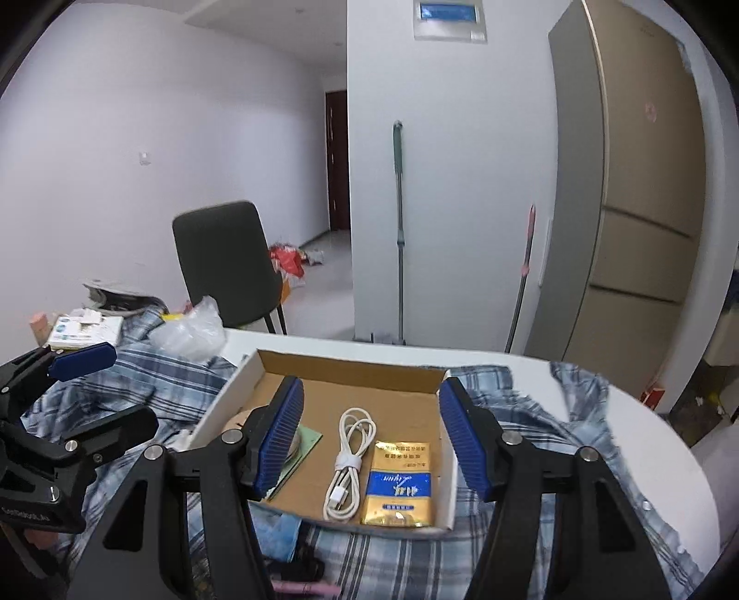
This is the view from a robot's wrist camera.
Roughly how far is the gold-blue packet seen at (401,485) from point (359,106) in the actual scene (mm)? About 1352 mm
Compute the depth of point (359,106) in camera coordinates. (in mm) About 1046 mm
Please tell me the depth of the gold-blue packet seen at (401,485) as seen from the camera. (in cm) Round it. About 21 cm
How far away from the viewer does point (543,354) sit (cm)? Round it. About 106 cm
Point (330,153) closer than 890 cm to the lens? Yes
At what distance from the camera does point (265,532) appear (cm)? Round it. About 15 cm
